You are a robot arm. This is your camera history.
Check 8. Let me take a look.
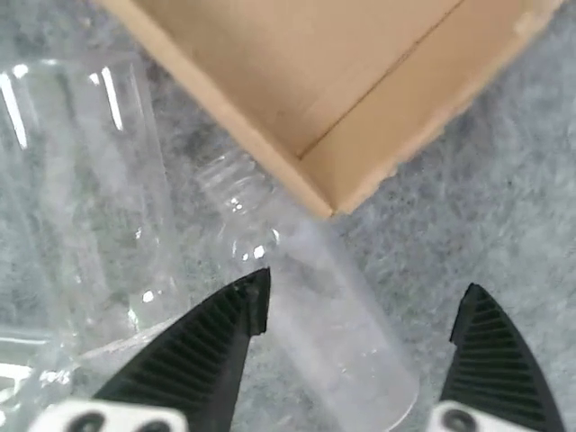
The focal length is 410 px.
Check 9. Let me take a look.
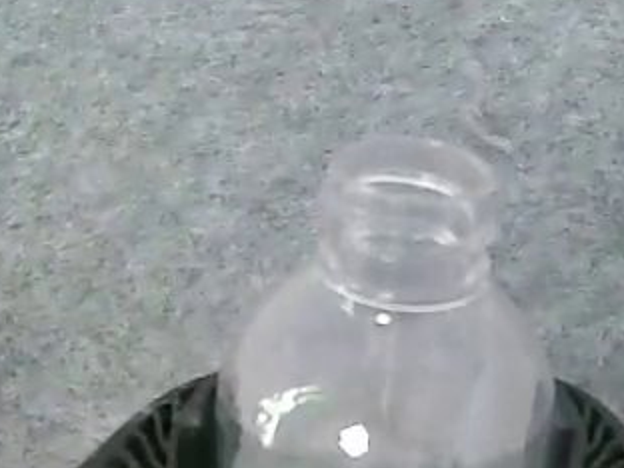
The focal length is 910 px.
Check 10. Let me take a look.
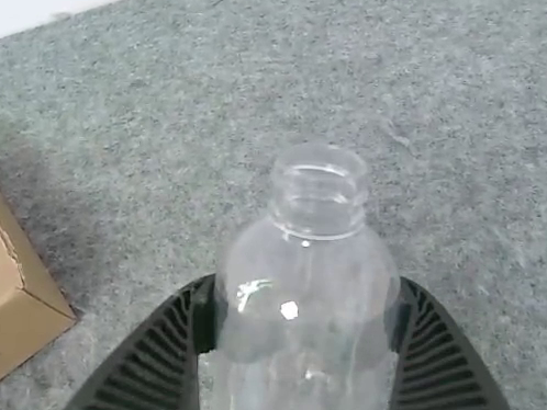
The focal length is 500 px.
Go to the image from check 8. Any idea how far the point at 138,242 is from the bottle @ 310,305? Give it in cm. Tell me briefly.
Straight line: 7 cm.

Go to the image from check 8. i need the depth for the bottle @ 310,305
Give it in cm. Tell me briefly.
Its depth is about 17 cm.

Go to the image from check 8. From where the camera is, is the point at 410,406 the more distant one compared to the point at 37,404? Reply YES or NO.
YES

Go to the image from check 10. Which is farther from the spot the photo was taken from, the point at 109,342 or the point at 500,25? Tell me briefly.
That's the point at 500,25.

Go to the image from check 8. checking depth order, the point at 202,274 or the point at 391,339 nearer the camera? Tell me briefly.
the point at 202,274

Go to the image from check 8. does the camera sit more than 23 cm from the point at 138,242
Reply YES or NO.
NO

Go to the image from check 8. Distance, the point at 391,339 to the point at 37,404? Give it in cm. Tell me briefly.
15 cm or so.

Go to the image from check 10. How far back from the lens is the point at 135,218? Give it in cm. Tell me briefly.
It's roughly 29 cm from the lens.

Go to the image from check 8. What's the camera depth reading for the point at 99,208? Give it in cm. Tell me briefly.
It's about 14 cm away.

